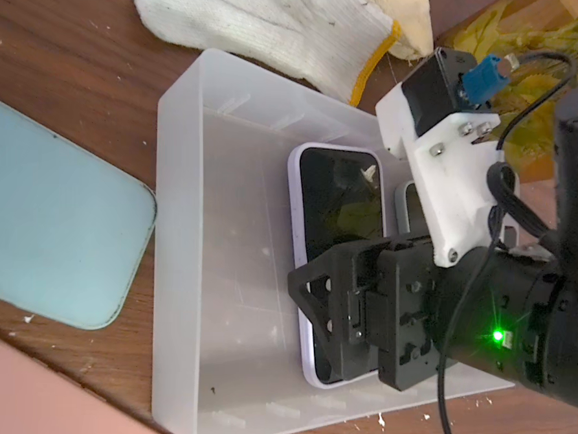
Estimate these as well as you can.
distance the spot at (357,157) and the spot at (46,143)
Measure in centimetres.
Roughly 19.0 centimetres.

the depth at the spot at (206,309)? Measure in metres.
Roughly 0.259 metres.

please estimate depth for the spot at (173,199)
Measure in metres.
Roughly 0.231 metres.

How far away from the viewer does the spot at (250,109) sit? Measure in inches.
Roughly 10.8 inches.

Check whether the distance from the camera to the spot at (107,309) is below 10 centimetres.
No.

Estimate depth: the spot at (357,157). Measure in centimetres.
Roughly 31.7 centimetres.

